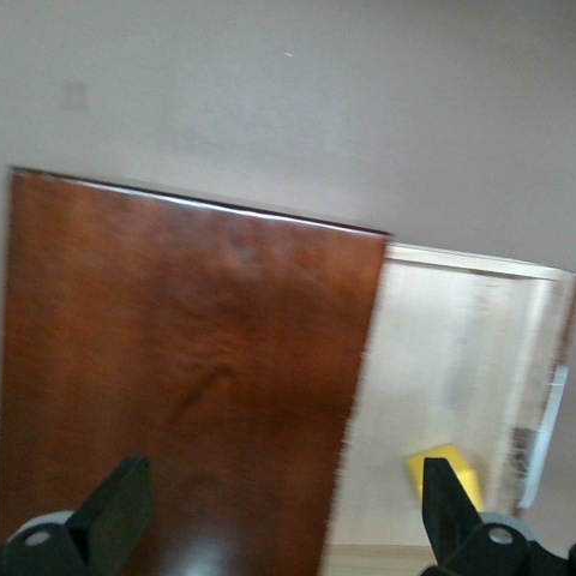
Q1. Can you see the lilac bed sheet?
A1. no

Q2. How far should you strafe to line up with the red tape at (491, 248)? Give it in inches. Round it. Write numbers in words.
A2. not visible

Q3. Where in the image can you see the drawer?
A3. (457, 349)

